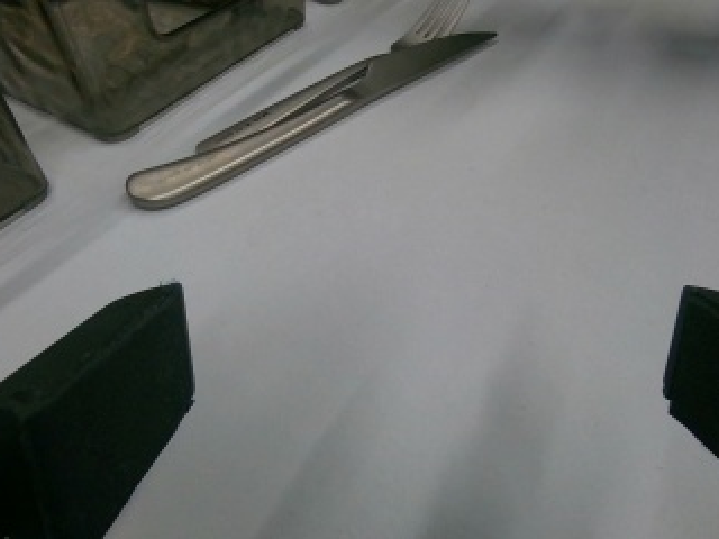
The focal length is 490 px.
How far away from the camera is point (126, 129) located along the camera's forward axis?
0.705 feet

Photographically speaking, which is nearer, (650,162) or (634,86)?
(650,162)

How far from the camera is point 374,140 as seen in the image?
8.88 inches

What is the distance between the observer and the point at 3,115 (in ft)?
0.555

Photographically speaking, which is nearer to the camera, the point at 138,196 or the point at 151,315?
the point at 151,315

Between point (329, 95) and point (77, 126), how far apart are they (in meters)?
0.114

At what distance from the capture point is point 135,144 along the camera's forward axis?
8.49 inches

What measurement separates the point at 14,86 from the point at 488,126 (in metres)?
0.216

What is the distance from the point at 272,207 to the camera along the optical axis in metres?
0.195

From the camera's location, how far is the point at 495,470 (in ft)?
0.438

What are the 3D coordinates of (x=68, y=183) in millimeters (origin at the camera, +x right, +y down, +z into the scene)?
(-116, -34, 199)

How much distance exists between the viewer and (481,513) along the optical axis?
127 mm

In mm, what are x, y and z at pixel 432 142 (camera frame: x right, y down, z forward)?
(34, -59, 227)

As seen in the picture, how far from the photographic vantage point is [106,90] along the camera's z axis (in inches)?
7.88

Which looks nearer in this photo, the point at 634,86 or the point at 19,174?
the point at 19,174

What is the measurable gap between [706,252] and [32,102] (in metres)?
0.295

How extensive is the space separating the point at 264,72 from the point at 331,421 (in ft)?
0.629

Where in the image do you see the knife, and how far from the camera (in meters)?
(302, 115), 0.229 meters
